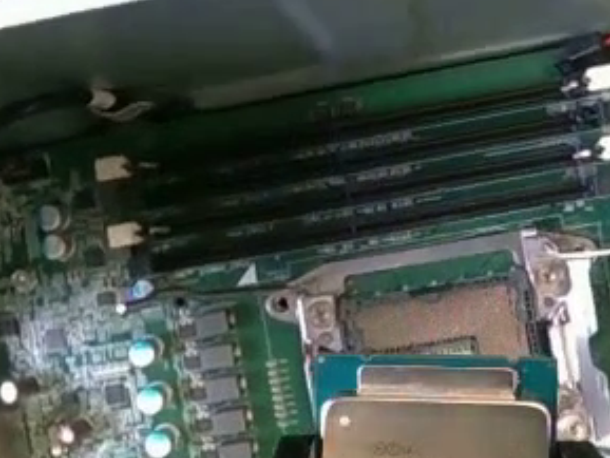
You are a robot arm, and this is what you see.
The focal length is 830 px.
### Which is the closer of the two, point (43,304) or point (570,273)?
point (570,273)

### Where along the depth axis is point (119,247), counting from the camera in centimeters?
about 27.5 cm

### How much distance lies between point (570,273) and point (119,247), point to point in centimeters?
about 14.3 cm

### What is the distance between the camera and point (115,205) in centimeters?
about 26.5 cm

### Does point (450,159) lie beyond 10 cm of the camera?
yes

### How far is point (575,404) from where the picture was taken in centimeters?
about 24.6 cm

